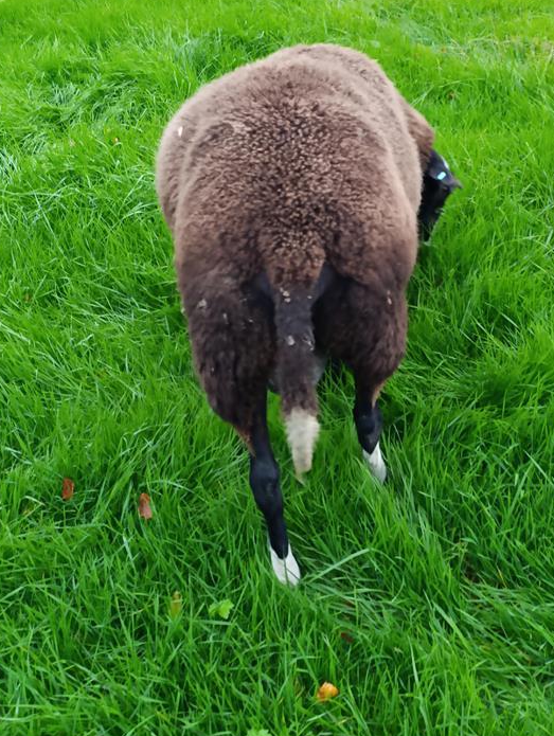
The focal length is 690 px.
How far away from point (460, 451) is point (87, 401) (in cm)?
158

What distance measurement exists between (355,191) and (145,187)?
2.20 meters

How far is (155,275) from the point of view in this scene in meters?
3.58

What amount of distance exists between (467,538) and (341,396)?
816mm

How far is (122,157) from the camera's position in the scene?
4.17 m

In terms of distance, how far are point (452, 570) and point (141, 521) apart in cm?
111

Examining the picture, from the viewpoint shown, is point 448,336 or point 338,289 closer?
point 338,289

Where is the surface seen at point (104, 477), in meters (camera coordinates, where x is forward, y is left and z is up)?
(2.80, 0.67, -0.41)

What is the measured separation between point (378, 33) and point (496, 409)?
340 centimetres

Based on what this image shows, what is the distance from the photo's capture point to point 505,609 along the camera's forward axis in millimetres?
2289

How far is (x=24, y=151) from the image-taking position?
4417mm

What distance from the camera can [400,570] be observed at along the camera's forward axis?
2.44 m

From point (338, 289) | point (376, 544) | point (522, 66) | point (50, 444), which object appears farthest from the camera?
point (522, 66)

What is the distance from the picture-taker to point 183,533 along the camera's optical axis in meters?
2.60

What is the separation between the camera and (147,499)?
2691mm

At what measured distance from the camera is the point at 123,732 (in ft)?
7.17

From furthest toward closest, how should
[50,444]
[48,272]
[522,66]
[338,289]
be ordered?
[522,66], [48,272], [50,444], [338,289]

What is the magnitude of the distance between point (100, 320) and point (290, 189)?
170 cm

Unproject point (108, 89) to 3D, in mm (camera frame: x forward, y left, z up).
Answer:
(4801, 1225, 2020)

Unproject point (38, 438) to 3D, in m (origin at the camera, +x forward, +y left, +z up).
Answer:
(2.97, 0.99, -0.28)

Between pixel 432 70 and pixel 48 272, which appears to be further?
pixel 432 70

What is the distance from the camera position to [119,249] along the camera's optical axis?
12.1 feet

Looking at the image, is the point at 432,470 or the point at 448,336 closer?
the point at 432,470
